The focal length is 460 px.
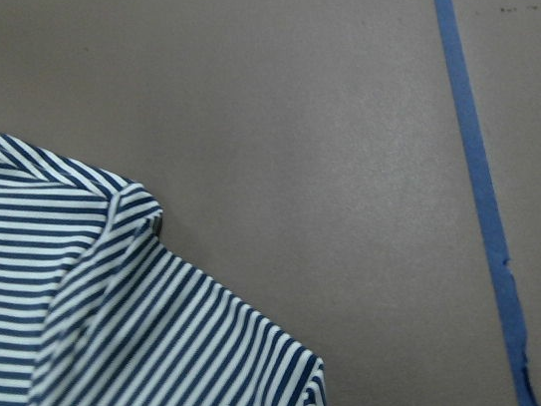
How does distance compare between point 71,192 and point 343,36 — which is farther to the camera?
point 343,36

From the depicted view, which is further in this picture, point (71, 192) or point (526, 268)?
point (71, 192)

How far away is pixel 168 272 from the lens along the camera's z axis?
0.727ft

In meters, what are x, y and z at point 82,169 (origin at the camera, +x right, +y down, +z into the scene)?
(-0.100, -0.018, 0.247)

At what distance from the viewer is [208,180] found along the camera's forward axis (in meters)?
0.243

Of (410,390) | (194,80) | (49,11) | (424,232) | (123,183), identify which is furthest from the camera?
(49,11)

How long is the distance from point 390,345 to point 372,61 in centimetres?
15.7

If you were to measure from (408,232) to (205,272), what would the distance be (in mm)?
99

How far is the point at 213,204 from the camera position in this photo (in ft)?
0.775

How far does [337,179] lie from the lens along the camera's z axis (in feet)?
0.770

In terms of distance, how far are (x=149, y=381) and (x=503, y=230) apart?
174 mm

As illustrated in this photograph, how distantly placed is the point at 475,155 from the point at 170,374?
18.0 cm

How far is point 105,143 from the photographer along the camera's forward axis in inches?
10.22

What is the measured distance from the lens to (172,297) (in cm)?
21.5

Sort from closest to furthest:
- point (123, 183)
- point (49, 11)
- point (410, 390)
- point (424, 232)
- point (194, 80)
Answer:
point (410, 390) → point (424, 232) → point (123, 183) → point (194, 80) → point (49, 11)

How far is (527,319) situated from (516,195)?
6.0cm

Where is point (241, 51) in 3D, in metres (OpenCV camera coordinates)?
(-0.017, -0.090, 0.276)

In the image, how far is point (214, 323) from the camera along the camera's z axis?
206mm

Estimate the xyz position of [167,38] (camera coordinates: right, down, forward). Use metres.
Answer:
(-0.063, -0.101, 0.286)

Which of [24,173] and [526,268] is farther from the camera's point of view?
[24,173]

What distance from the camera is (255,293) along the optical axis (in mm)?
214

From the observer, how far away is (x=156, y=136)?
25.8 cm

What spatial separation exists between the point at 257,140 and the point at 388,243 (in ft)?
0.290
